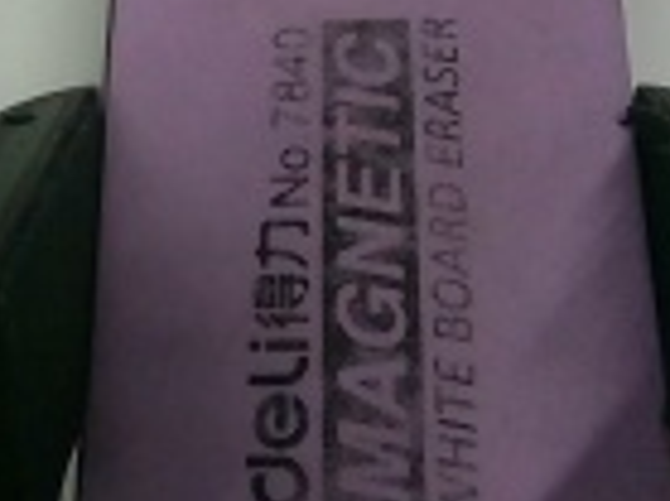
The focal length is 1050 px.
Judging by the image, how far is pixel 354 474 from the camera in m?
0.08

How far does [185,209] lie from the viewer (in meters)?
0.09

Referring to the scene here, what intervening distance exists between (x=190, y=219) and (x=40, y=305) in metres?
0.02

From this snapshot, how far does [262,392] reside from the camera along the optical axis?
0.274 ft

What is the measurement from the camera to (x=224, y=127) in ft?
0.29

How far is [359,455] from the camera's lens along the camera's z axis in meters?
0.08

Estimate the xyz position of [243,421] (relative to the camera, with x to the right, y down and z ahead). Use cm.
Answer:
(-0.7, 1.3, 8.3)

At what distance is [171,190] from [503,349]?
0.03m

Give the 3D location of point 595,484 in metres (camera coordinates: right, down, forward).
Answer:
(0.019, 0.017, 0.082)

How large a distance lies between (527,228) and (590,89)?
0.046 ft

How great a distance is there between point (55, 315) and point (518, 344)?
0.04m

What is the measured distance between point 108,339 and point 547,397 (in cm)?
3.5

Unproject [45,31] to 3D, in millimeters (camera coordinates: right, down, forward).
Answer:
(-39, -30, 137)

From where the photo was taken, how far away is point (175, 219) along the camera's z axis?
0.09 m

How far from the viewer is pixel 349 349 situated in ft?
0.28

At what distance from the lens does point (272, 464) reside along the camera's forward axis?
0.08 m

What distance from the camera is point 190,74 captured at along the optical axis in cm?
9.1
